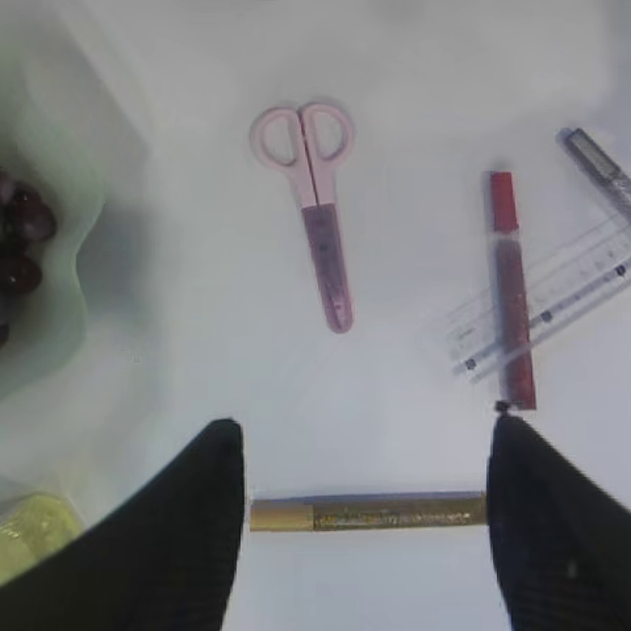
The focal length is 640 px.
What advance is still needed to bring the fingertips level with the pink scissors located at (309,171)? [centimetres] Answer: Close to 25 cm.
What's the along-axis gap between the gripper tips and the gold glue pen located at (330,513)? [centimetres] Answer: Approx. 17 cm.
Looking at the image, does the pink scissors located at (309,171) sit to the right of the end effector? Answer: No.
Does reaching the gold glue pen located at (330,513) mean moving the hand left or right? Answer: Left, no doubt.
